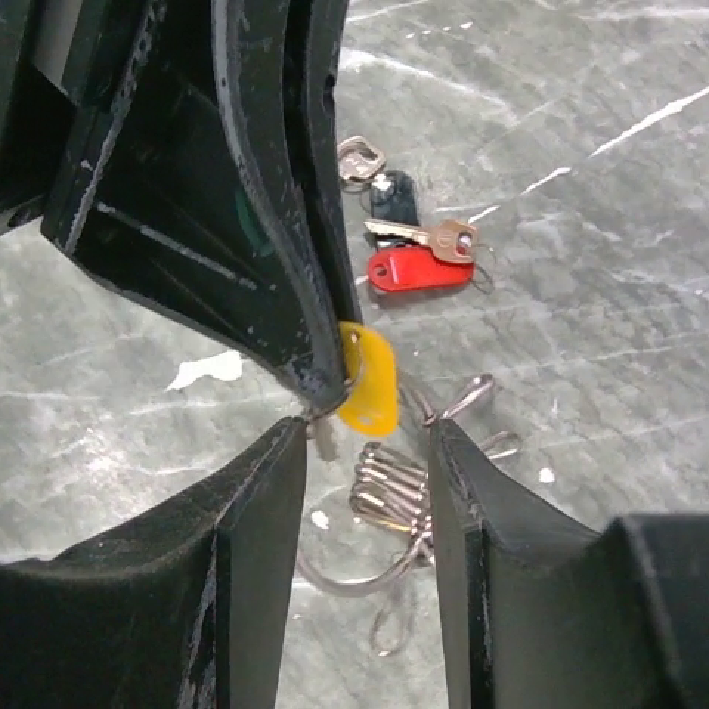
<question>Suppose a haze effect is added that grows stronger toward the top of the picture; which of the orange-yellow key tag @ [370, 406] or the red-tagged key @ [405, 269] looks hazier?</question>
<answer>the red-tagged key</answer>
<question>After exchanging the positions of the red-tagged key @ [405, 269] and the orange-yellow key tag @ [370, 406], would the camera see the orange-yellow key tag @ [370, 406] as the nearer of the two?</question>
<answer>no</answer>
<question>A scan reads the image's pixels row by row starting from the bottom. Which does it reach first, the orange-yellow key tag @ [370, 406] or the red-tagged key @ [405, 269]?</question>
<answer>the orange-yellow key tag</answer>
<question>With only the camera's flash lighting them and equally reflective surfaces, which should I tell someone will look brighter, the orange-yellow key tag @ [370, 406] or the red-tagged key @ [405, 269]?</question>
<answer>the orange-yellow key tag</answer>
